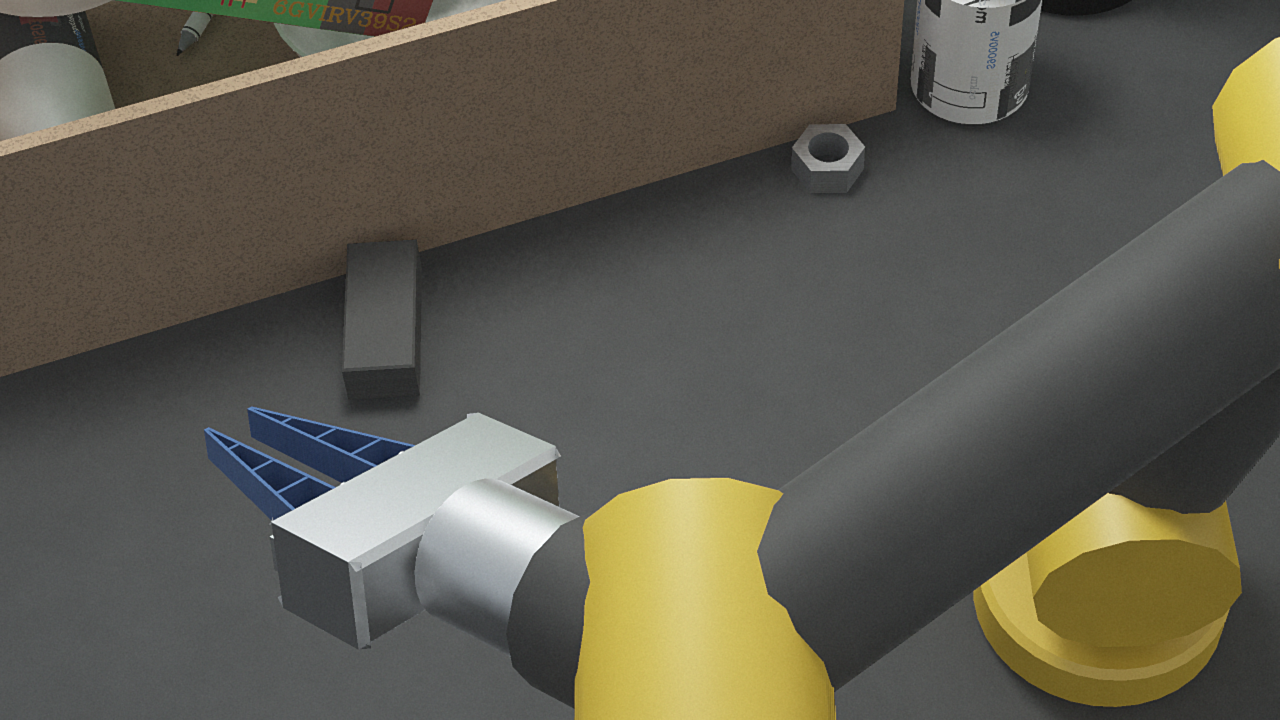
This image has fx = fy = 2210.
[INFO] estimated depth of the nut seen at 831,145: 136 cm.
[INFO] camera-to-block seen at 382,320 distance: 127 cm.
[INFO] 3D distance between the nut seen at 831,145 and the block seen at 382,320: 30 cm.
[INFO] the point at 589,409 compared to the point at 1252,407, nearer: The point at 1252,407.
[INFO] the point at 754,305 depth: 130 cm.
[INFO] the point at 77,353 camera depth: 130 cm.
